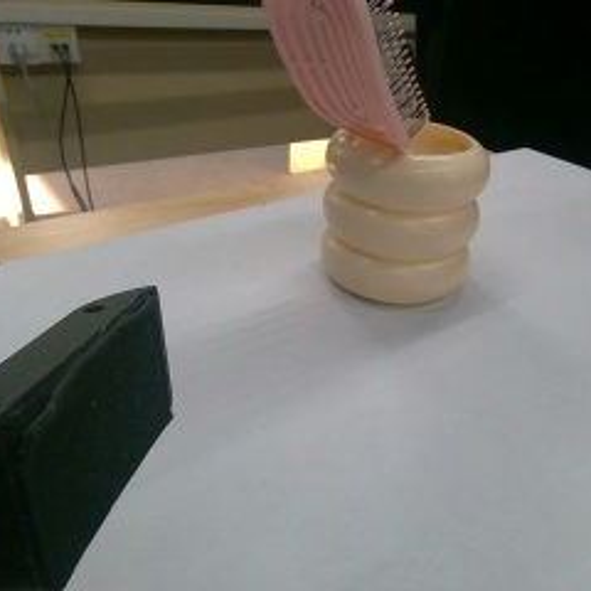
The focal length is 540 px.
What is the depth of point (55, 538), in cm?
6.3
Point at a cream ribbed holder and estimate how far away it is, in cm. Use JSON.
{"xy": [402, 208], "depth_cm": 30.9}
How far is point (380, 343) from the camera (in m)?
0.318
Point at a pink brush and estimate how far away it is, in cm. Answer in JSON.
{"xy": [341, 43], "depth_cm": 24.9}
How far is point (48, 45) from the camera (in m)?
1.255
